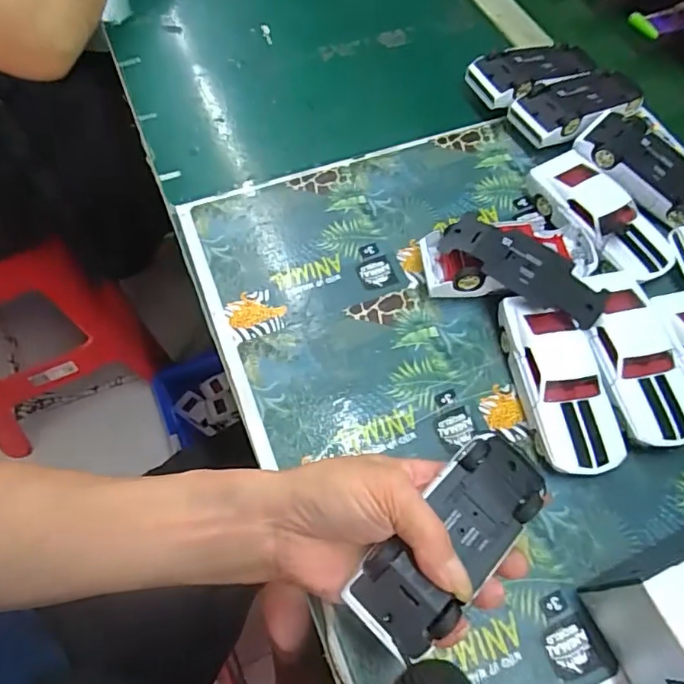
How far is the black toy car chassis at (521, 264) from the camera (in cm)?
39.3
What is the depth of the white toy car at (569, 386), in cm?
37.0
